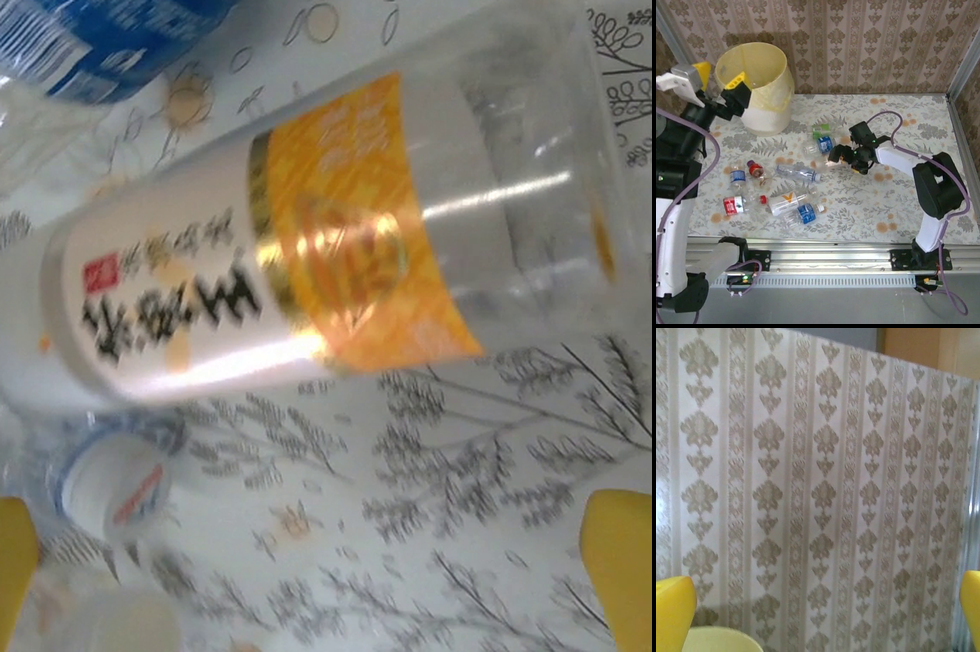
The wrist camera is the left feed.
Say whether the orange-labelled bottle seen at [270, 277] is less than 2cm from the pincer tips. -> No
